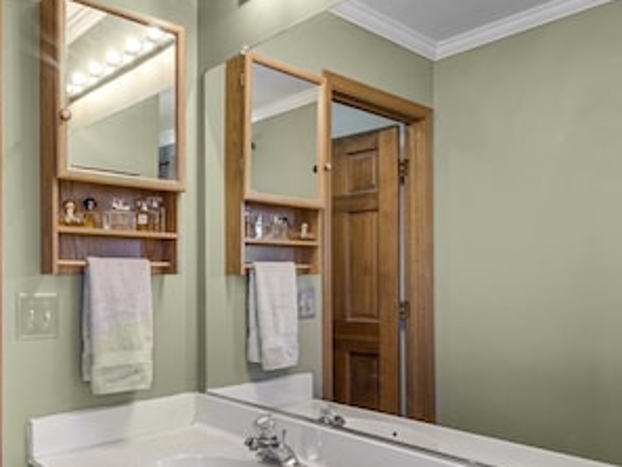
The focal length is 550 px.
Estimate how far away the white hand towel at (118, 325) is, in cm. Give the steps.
Edges: (115, 257), (115, 394)
True size ~ 38.2 cm
Apparent size = 394 - 257 = 137 px
Distance from the camera = focal length * true size / apparent size = 550 * 38.2 / 137 = 153.4 cm
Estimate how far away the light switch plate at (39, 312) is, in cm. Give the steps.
Edges: (37, 291), (37, 338)
True size ~ 13.0 cm
Apparent size = 338 - 291 = 47 px
Distance from the camera = focal length * true size / apparent size = 550 * 13.0 / 47 = 152.1 cm
